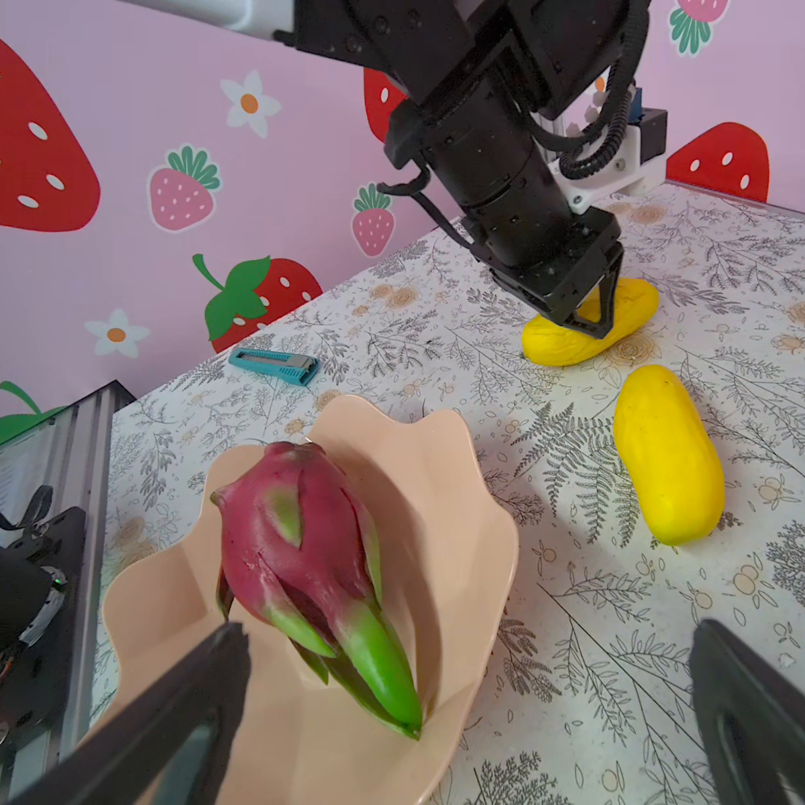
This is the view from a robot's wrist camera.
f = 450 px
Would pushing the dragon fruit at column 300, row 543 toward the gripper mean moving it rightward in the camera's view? yes
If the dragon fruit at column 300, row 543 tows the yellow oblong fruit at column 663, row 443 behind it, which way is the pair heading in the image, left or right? left
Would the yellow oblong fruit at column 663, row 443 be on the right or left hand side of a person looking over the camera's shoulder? right
